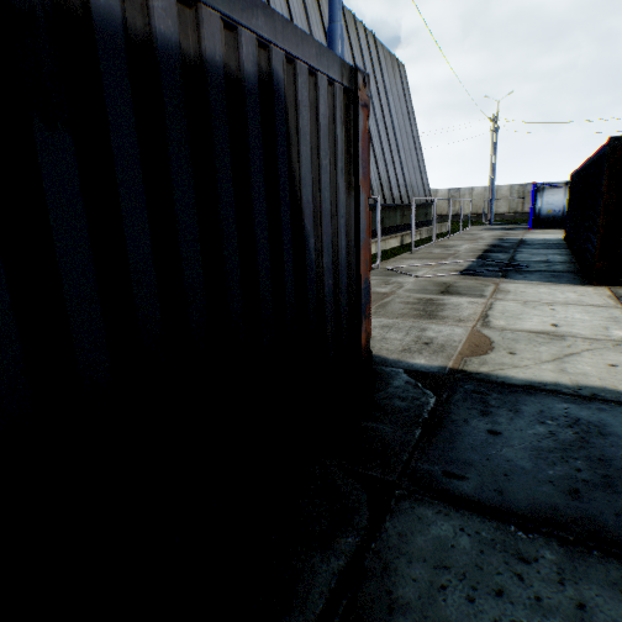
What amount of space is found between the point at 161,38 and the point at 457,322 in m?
5.70

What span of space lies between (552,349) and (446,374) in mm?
1665

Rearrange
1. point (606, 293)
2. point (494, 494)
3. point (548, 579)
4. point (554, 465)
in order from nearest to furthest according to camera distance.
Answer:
point (548, 579)
point (494, 494)
point (554, 465)
point (606, 293)

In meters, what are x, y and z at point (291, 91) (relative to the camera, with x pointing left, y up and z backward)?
(0.13, 1.47, -2.61)

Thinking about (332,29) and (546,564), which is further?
(332,29)

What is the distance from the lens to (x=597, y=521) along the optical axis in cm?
235

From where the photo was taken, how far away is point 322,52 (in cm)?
285

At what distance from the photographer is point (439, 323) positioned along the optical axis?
6310 mm

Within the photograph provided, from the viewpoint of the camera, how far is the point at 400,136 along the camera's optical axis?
78.3ft

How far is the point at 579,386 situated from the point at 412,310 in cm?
340

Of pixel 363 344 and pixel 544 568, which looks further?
pixel 363 344

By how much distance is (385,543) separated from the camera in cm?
225

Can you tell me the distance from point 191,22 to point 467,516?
307 cm

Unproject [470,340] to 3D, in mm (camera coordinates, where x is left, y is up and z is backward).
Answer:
(-2216, -396, -5507)

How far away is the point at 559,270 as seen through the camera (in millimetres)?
10551

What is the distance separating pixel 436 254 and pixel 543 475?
13.2 meters

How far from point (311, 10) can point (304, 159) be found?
16.8 meters

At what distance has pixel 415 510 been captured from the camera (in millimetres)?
2482

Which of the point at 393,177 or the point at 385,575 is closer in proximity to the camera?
the point at 385,575

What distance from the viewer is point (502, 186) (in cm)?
4060

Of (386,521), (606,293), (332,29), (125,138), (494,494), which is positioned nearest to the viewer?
(125,138)

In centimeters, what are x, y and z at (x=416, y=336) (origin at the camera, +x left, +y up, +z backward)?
(-153, -36, -576)

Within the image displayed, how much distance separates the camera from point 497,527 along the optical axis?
91.7 inches
